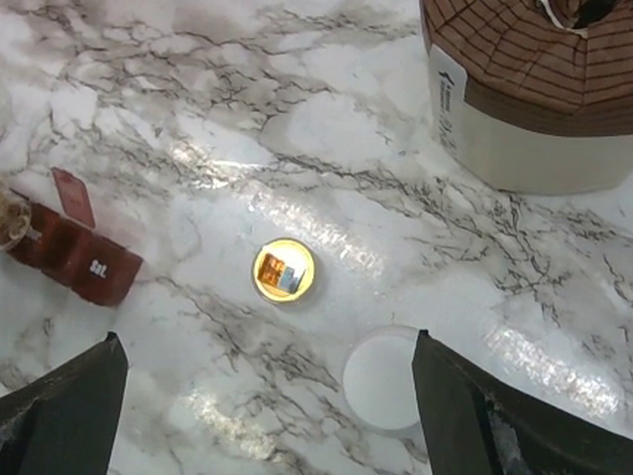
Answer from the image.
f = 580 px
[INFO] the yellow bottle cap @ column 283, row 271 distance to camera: 13 inches
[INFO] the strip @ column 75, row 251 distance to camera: 14 inches
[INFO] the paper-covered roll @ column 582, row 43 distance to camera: 9 inches
